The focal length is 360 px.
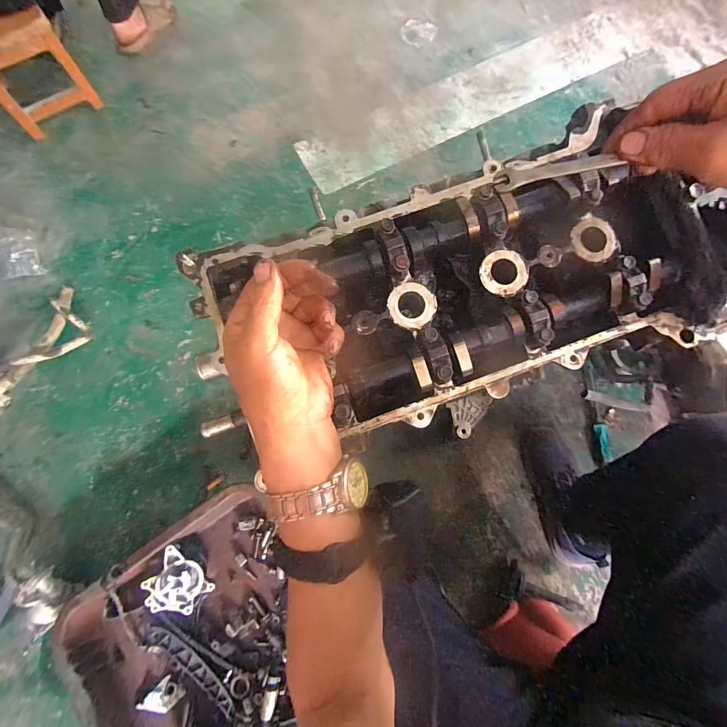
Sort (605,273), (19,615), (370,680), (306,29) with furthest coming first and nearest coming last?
(306,29) > (19,615) > (605,273) > (370,680)

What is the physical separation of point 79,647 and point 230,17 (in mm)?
1739

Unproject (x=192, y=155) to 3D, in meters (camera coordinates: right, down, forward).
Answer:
(-0.493, -0.600, 1.029)

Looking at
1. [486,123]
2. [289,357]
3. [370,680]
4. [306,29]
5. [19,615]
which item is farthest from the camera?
[306,29]

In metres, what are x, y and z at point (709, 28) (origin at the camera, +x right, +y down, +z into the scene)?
(1.117, -1.081, 1.151)

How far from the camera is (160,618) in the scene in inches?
25.64

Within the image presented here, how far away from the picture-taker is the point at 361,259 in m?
0.304

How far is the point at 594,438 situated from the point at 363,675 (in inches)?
28.58

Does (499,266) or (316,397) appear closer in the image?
(316,397)

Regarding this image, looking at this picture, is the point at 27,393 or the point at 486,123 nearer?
the point at 27,393

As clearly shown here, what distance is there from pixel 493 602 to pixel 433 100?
139.4 cm

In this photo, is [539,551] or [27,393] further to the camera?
[27,393]

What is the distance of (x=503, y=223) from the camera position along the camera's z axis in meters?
0.303

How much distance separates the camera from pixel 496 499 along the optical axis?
760 mm

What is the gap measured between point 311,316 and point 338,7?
1.532 m

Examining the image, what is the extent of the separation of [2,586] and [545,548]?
1063mm

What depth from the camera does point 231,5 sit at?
115.5cm

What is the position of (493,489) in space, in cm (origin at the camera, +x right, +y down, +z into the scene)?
(27.9, 27.0, 76.6)

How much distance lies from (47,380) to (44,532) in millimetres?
328

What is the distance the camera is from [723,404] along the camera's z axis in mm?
626

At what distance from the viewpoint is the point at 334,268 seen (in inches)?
11.63

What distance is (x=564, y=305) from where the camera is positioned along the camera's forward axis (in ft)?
0.984

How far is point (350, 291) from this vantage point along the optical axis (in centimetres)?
30.2
